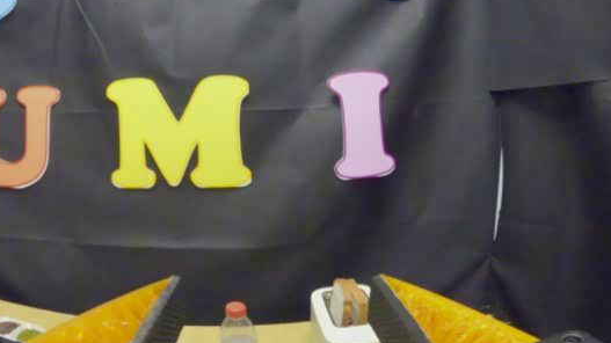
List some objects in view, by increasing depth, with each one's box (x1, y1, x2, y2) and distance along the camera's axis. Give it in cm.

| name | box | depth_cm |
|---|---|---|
| yellow letter | [106, 75, 252, 189] | 87.3 |
| pink letter | [327, 72, 395, 180] | 91.1 |

